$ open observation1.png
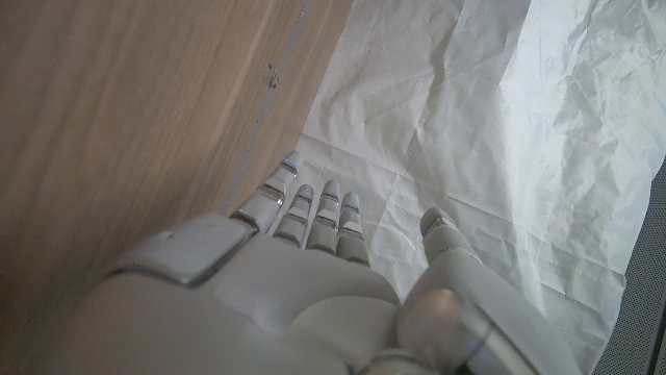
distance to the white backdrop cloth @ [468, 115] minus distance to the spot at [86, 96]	395 millimeters
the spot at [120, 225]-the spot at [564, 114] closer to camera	The spot at [120, 225]
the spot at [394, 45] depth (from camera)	522 millimeters
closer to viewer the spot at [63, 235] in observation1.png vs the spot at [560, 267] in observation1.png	The spot at [63, 235] in observation1.png
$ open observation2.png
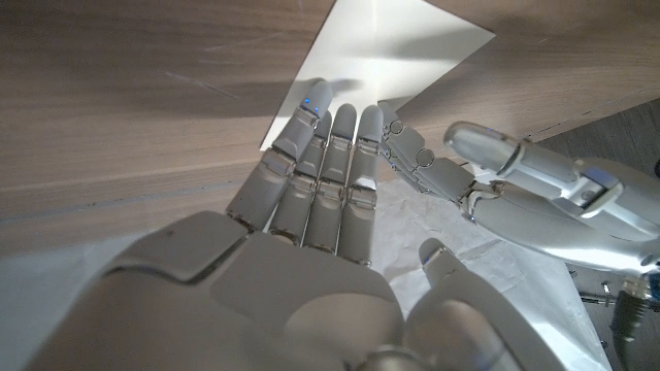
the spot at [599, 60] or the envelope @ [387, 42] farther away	The spot at [599, 60]
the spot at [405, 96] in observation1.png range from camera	508 millimeters
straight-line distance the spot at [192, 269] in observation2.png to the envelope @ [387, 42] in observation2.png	134 millimeters
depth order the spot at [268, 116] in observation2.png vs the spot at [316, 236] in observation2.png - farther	The spot at [268, 116] in observation2.png
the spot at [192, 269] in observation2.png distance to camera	55 millimeters
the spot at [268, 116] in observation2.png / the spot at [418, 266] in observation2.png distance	554 millimeters
